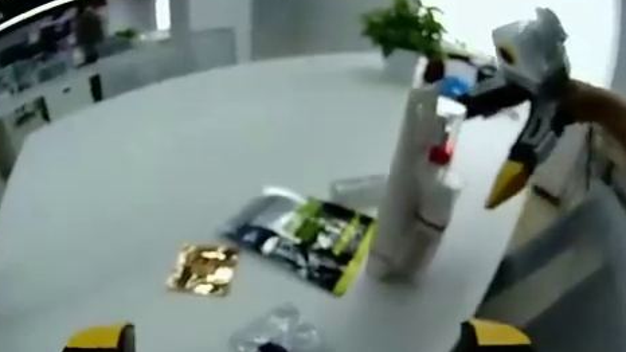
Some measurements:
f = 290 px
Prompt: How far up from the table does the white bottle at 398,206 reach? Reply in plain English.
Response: Its top is 17.9 centimeters up.

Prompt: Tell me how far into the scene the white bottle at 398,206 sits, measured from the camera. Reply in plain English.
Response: 21.1 centimeters or so.

